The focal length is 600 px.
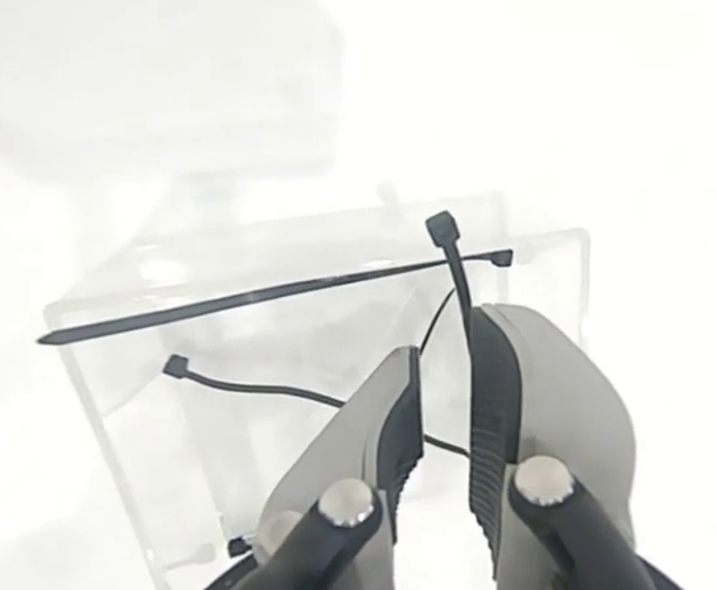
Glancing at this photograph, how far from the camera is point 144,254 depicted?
142 millimetres

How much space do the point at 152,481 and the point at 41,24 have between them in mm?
106

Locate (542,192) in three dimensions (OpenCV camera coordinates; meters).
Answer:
(0.047, -0.025, 0.143)

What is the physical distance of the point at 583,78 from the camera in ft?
0.442

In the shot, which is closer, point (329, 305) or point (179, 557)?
point (329, 305)

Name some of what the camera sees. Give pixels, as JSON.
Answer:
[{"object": "clear tray", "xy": [138, 432]}]

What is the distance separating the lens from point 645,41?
133 millimetres

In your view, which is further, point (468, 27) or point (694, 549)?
point (694, 549)

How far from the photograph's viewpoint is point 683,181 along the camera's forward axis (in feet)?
0.472

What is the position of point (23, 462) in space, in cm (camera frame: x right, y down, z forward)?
(-8.0, 4.2, 15.7)

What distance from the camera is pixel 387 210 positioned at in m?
0.142

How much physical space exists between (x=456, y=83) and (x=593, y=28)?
3.4 cm

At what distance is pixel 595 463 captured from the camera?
0.288 feet

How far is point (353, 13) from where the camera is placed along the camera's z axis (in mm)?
129

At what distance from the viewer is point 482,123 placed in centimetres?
13.7

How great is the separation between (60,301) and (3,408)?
3.1 centimetres

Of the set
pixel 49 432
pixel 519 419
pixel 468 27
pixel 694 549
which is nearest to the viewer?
pixel 519 419

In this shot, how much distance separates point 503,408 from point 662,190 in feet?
0.275
